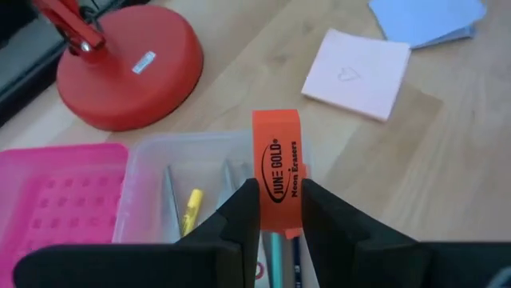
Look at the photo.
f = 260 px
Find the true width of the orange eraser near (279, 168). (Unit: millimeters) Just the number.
20

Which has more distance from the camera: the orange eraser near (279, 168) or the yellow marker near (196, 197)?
yellow marker

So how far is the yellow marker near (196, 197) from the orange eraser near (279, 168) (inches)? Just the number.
4.4

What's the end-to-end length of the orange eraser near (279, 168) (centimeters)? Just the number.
4.8

